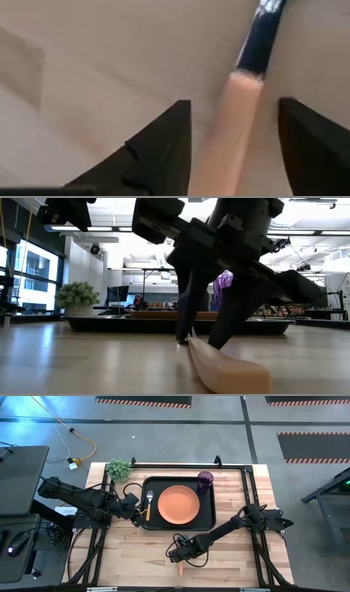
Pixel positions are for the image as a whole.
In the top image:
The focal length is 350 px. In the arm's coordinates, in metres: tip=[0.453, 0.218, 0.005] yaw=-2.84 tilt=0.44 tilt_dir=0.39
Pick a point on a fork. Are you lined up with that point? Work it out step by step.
Fork: pixel (260, 30)
Spot straight below the gripper: (244, 107)
Gap right in the image ≈ 0.003 m
Gap up in the image ≈ 0.025 m
Image right, in the arm's axes = (cos(yaw), sin(yaw)) = (cos(-2.84), sin(-2.84)) = (-0.955, -0.297)
Image up, in the arm's axes = (-sin(yaw), cos(yaw)) = (0.297, -0.955)
Move = gap right × image right + gap up × image up = 0.003 × (-0.955, -0.297) + 0.025 × (0.297, -0.955) = (0.005, -0.025) m
Goal = tip + move = (0.453, 0.218) + (0.005, -0.025) = (0.458, 0.193) m
Distance to move = √(0.005² + (-0.025)²) = 0.025 m
Lined up (within 0.02 m)? 0.025 ≥ 0.02, so no
